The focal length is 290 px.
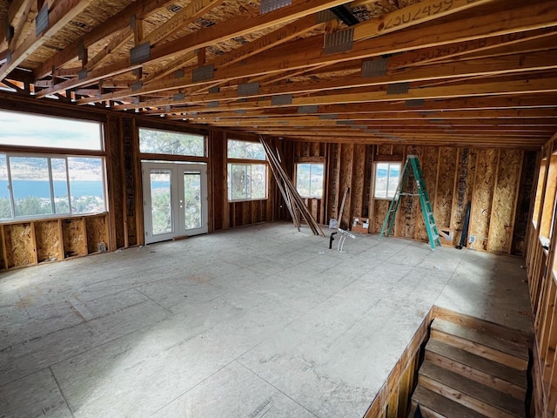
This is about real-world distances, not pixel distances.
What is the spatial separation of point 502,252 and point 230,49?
7506 mm

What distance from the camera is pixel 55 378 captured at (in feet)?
8.23

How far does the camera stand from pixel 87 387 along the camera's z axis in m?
2.42

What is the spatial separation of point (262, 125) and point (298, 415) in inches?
210

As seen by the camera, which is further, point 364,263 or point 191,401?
point 364,263

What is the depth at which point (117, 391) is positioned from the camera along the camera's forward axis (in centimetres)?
239

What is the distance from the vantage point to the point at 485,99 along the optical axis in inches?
123

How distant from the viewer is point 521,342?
3445mm

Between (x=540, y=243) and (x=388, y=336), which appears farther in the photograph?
(x=540, y=243)

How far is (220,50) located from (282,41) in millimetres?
1223

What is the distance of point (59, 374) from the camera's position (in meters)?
2.56

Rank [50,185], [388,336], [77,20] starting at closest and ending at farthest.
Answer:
[77,20] → [388,336] → [50,185]

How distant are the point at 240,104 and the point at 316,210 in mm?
6176

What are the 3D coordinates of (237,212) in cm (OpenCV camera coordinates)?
(-129, 12, 895)

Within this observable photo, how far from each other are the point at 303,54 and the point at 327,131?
13.4 ft

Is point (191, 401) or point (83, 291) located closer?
point (191, 401)

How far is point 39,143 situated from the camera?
5.05 m

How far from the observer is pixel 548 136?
4605 mm

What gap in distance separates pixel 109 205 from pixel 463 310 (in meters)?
6.63

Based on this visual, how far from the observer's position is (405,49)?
1.87m

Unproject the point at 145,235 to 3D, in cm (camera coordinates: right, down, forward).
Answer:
(-311, 62, 671)

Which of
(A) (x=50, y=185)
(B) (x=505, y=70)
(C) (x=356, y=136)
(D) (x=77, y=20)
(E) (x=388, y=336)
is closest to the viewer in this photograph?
(B) (x=505, y=70)

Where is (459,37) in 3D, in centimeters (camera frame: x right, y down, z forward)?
(105, -100, 167)
